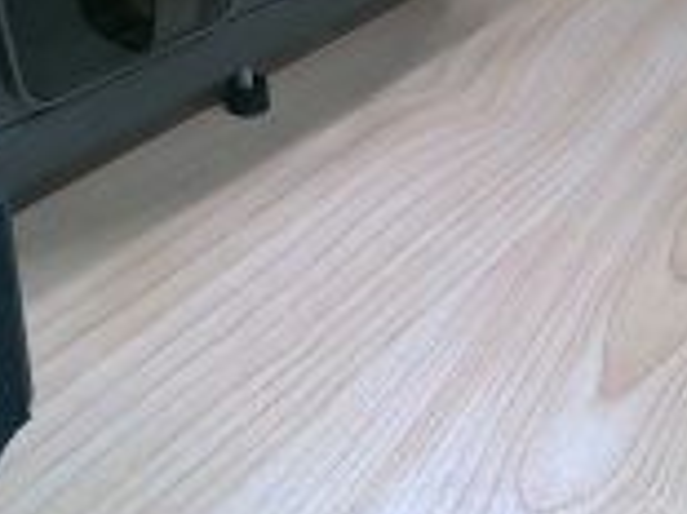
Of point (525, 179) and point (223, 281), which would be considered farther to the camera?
point (525, 179)

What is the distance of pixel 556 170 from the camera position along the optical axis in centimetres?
33.3

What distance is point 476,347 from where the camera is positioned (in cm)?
26.6

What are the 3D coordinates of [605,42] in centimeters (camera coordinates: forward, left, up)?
(40.9, -11.4, 9.4)

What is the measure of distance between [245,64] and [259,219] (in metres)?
0.075

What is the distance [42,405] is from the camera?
0.806ft

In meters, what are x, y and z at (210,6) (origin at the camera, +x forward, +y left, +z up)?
(0.317, 0.045, 0.084)

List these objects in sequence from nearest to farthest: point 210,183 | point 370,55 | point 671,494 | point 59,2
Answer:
point 671,494 → point 59,2 → point 210,183 → point 370,55

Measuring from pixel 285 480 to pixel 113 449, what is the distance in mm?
42

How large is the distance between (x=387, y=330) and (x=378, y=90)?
0.132 m

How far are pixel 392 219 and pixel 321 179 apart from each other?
1.24 inches

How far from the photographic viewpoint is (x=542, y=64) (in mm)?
393

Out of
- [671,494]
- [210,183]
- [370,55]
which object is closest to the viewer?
[671,494]

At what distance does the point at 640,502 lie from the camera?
229mm

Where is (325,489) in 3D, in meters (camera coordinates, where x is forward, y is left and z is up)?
(0.230, 0.004, -0.053)

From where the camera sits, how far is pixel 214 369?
0.258m

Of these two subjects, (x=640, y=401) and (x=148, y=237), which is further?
(x=148, y=237)

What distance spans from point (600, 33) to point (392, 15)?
0.093m

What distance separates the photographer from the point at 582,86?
379 mm

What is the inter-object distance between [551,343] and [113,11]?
6.28 inches

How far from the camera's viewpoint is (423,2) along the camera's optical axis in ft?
1.424

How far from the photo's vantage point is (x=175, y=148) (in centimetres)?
33.6

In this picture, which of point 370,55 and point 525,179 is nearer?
point 525,179
